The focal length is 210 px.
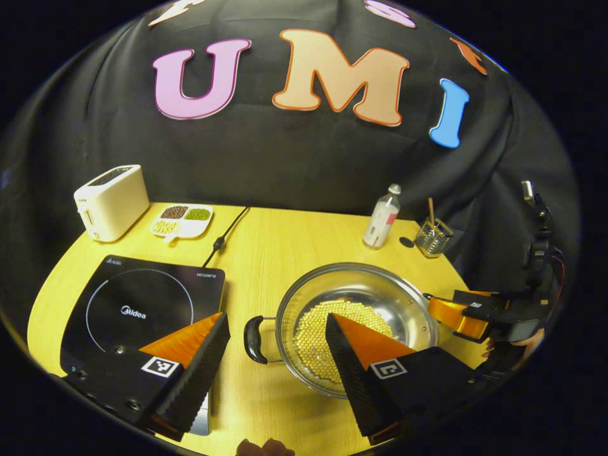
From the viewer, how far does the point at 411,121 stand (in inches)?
17.06

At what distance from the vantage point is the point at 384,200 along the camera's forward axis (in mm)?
455

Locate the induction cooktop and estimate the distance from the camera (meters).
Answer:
(145,304), 0.214 meters

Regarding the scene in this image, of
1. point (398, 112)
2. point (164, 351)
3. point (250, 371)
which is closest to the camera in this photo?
point (164, 351)

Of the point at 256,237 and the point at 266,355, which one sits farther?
the point at 256,237

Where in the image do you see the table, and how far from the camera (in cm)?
(280, 253), 45.4 cm

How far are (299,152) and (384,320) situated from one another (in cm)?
48.6

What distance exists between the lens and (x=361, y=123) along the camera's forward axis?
447 mm

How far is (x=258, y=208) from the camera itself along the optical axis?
0.609 metres

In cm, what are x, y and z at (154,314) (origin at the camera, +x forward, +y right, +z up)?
(20.6, -21.1, -14.3)

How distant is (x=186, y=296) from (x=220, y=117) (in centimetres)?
47.5

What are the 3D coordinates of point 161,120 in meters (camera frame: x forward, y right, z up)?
(0.385, -0.389, 0.355)

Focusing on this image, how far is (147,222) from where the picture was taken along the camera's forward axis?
17.60 inches

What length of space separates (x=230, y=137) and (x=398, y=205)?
0.468m

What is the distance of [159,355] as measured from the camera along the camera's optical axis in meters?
0.065

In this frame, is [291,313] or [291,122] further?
[291,122]

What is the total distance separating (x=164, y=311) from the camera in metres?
0.218

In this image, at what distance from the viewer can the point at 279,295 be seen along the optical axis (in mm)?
354

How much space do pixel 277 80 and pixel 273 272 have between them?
51.0 cm
